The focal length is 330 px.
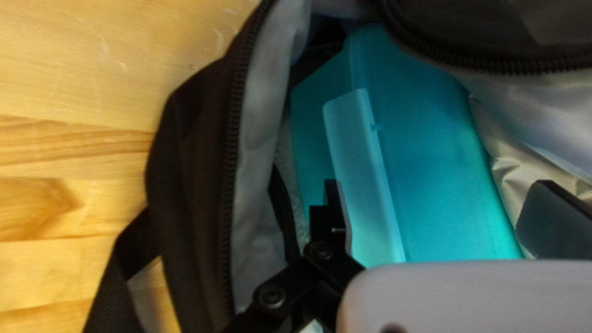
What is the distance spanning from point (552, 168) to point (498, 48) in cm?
11.9

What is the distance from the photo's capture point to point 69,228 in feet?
0.497

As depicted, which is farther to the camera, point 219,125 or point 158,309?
point 158,309

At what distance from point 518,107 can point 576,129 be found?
0.024 meters

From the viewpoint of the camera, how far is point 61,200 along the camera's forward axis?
0.498 ft

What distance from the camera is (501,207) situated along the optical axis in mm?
191

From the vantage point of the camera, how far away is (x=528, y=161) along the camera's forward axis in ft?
0.609

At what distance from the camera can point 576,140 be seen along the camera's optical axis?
0.131 m

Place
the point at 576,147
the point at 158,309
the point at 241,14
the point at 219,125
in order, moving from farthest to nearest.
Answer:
the point at 241,14 > the point at 158,309 > the point at 576,147 > the point at 219,125

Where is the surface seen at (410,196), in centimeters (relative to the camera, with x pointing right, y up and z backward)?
(5.6, -1.1, -15.7)

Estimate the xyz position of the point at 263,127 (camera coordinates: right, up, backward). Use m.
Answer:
(-0.011, 0.016, -0.118)

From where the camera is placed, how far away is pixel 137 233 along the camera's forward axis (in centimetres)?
16.1

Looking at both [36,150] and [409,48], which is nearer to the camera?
[409,48]

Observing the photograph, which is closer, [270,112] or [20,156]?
[270,112]

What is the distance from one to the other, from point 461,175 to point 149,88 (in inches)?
7.15

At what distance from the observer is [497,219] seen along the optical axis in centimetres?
18.6

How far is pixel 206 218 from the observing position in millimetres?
114

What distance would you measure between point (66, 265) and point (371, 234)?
0.141m

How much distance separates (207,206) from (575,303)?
0.335 ft

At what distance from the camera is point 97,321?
0.140 metres

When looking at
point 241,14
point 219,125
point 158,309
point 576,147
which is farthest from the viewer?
point 241,14

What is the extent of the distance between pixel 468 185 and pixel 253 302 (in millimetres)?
138

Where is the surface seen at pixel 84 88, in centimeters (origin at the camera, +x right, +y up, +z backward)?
(-10.8, 4.3, -16.7)
